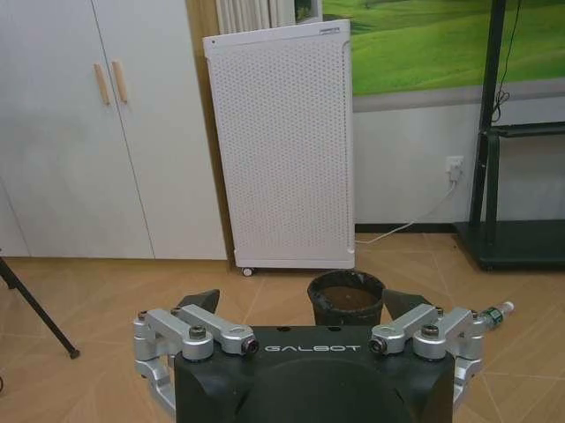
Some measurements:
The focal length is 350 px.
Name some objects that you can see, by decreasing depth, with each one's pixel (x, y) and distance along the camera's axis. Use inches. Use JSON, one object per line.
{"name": "white power plug", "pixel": [454, 164], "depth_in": 70.4}
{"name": "green landscape picture", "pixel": [397, 45], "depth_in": 65.3}
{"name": "white cabinet", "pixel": [104, 153], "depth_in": 63.8}
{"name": "black metal stand", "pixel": [494, 244], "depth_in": 62.7}
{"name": "white air purifier", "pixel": [282, 96], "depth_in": 52.9}
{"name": "clear plastic bottle", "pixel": [493, 316], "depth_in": 47.0}
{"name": "black trash bin", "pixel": [337, 298], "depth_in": 46.2}

